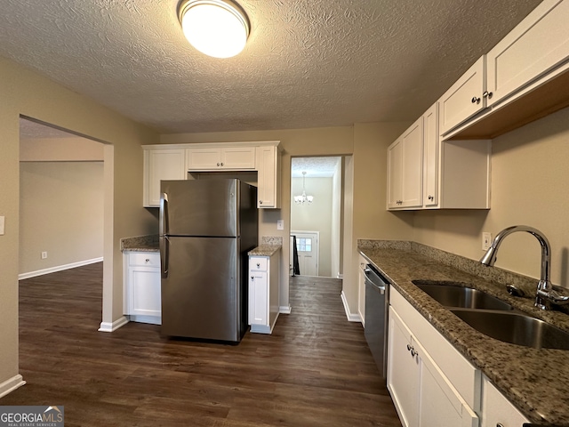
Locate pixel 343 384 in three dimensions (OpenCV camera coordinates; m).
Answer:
(0.47, 1.35, 1.79)

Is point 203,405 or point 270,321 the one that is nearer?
point 203,405

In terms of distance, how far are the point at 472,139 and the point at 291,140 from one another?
1929mm

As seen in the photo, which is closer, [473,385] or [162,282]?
[473,385]

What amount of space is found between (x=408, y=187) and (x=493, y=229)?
2.36 feet

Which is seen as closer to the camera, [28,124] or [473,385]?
[473,385]

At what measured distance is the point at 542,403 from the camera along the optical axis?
552mm

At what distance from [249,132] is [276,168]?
2.53ft

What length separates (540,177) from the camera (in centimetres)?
124

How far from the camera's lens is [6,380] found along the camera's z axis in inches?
65.6

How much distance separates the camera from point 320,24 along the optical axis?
1.32 m

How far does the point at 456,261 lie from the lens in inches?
75.4

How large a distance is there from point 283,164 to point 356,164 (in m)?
0.93

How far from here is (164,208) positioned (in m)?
2.36

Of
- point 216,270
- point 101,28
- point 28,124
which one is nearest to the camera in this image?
point 101,28

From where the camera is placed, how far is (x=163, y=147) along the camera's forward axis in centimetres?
292

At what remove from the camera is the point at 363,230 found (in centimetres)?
284

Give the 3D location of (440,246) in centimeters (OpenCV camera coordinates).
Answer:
(151, 32, 219)

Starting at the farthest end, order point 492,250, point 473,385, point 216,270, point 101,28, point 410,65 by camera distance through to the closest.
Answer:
point 216,270 > point 410,65 > point 101,28 > point 492,250 > point 473,385

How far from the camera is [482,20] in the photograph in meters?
1.28

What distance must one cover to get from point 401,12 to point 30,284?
6.23 m

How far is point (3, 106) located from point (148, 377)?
7.59ft

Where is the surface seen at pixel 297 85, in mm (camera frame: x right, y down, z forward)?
(112, -1111, 1974)
